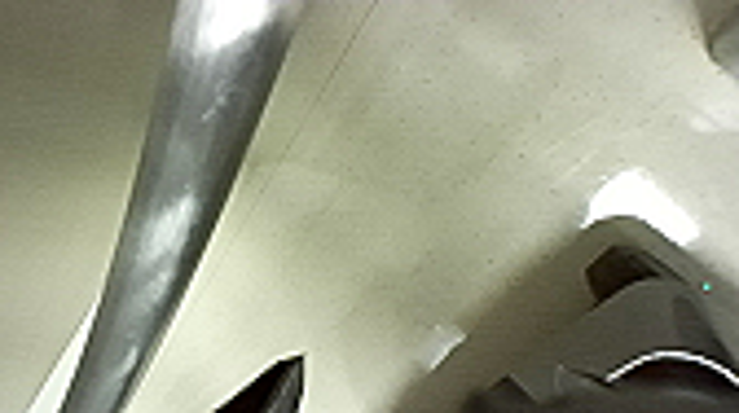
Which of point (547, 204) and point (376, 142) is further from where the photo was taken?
point (376, 142)

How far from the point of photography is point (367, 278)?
2.592 ft

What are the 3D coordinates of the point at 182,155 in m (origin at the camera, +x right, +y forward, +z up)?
(-0.162, 0.346, 0.044)

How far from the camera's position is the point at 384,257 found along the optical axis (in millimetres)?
762

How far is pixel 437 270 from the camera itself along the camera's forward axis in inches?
28.05

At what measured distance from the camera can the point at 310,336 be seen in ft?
2.878

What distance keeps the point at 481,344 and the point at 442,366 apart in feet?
0.314

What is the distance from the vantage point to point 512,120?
0.615 meters

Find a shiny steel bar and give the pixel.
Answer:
(178, 221)

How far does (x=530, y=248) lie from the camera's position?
0.636m

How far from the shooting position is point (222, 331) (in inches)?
39.29

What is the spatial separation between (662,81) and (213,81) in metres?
0.570

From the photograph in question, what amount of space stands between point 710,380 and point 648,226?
0.336 meters

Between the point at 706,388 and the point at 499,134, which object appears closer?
the point at 706,388

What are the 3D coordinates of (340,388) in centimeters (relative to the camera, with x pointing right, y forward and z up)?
(-6.1, 87.4, -40.6)

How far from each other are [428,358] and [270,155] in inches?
20.21

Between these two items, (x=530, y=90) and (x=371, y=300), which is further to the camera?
(x=371, y=300)

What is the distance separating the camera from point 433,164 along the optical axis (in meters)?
0.682
